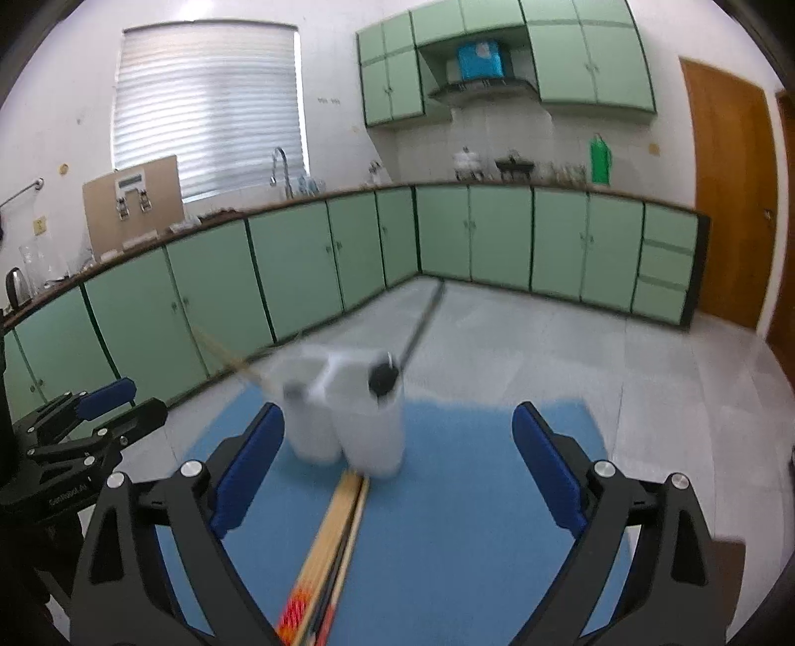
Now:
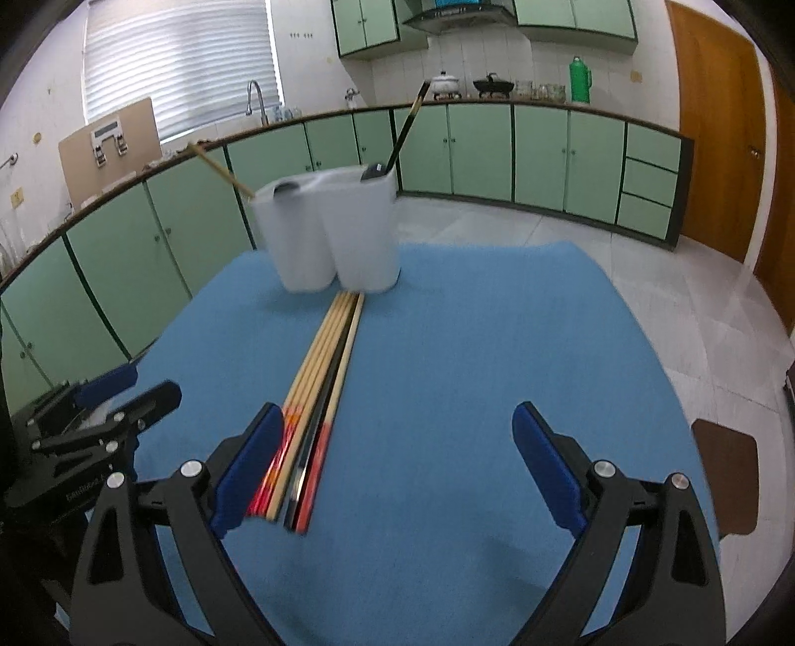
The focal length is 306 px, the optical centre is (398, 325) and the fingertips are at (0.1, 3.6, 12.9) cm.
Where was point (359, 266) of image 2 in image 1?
[364, 449]
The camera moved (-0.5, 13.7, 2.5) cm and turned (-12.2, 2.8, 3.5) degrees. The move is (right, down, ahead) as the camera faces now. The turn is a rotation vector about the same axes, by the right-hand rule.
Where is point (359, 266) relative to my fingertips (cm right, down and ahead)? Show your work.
Same point in image 1: (364, 449)
Lens distortion: too large to triangulate
Estimated depth ≈ 30.3 cm
Right of the camera ≈ -4.0 cm
Down from the camera ≈ -6.0 cm
From the fingertips = (right, down, depth) - fingertips = (-4.0, -6.0, 30.3) - (0.1, 3.6, 12.9) = (-4.1, -9.6, 17.4) cm
Between the fingers? no
